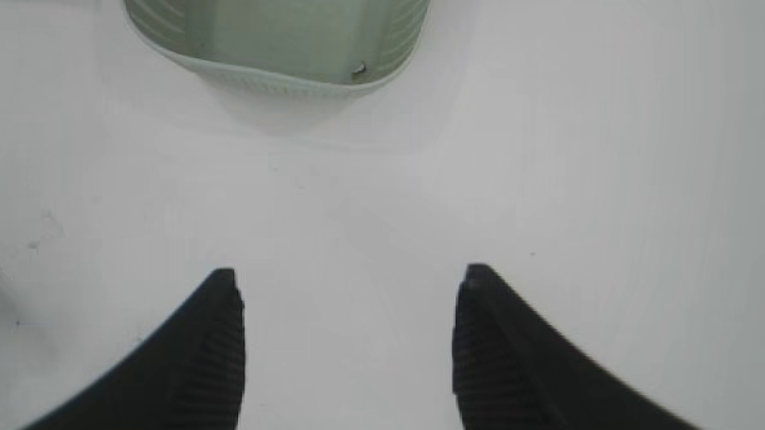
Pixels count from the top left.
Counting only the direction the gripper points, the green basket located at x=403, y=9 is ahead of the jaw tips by 28.9 cm.
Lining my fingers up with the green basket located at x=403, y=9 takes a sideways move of 4.0 cm right.
